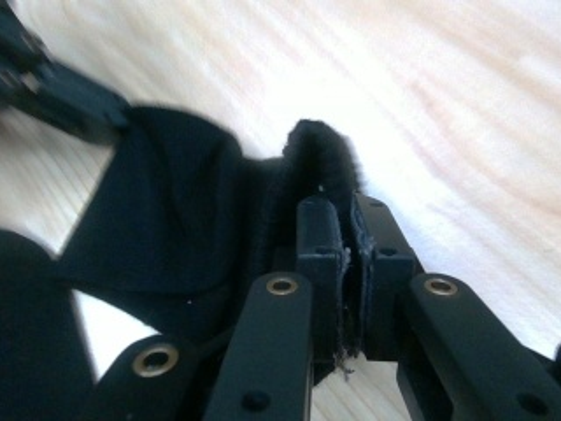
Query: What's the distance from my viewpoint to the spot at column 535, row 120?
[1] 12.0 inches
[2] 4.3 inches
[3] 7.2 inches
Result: [3]
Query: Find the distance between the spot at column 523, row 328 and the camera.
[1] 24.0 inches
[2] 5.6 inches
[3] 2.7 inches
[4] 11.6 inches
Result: [2]
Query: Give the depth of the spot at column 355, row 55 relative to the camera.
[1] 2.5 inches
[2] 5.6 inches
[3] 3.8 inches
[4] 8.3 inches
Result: [4]
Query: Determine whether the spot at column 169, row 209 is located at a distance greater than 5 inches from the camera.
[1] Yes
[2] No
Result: [1]
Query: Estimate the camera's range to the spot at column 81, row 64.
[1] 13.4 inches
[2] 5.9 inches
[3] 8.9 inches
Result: [3]
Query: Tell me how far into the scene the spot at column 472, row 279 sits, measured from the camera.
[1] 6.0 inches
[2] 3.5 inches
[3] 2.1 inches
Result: [1]
